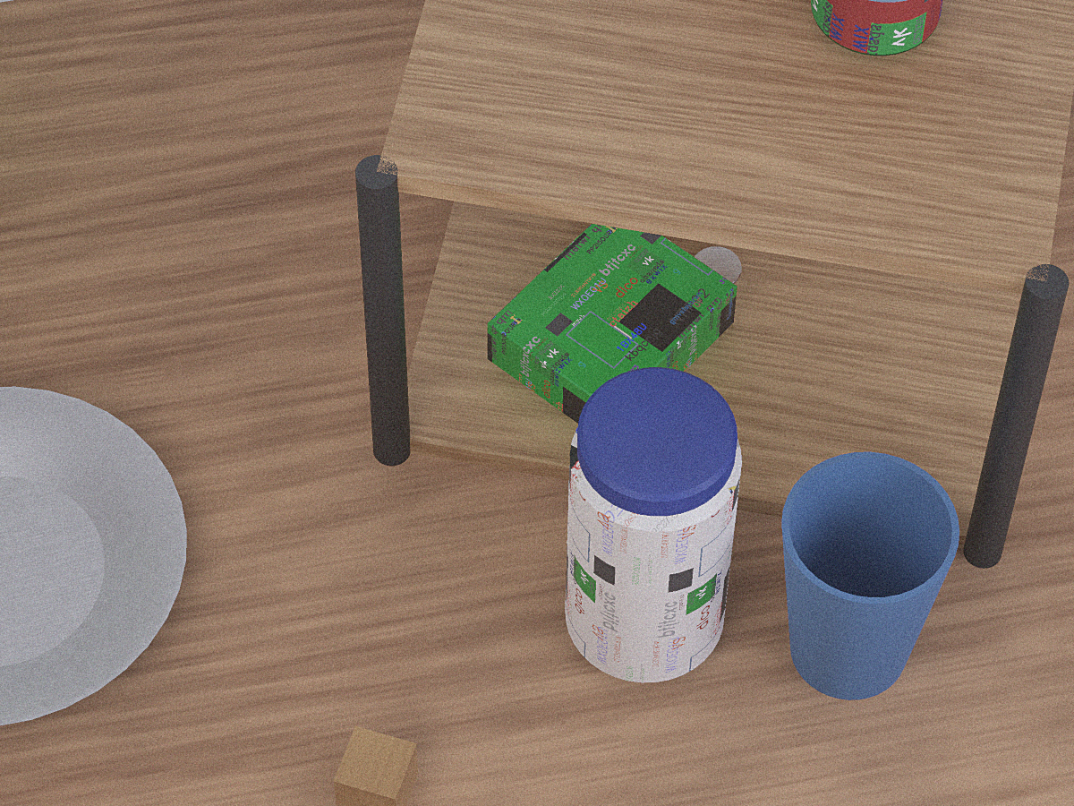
Operator: Where along the depth axis is pixel x=762, y=266, counting from the camera?
(a) 1.49 m
(b) 1.05 m
(c) 2.12 m
Robot: a
Operator: what's the real distance the box at x=609, y=315 to the cup at x=867, y=553
(a) 0.09 m
(b) 0.16 m
Robot: b
Operator: depth of the box at x=609, y=315
(a) 6.00 m
(b) 1.44 m
(c) 2.94 m
Robot: b
Operator: Please estimate how far the cube at x=376, y=770 lies from the jar at x=651, y=523.
(a) 0.52 m
(b) 0.35 m
(c) 0.24 m
(d) 0.16 m
Robot: d
Operator: Determine the distance from pixel x=469, y=384 to pixel x=762, y=266.
(a) 0.15 m
(b) 0.27 m
Robot: a
Operator: How far is the cup at x=867, y=553 from me, looking through this camera?
(a) 0.85 m
(b) 1.38 m
(c) 0.52 m
(d) 2.23 m
Robot: b
Operator: From this vantage point, how far off is pixel x=701, y=361?
(a) 0.70 m
(b) 1.01 m
(c) 0.48 m
(d) 1.46 m
Robot: d
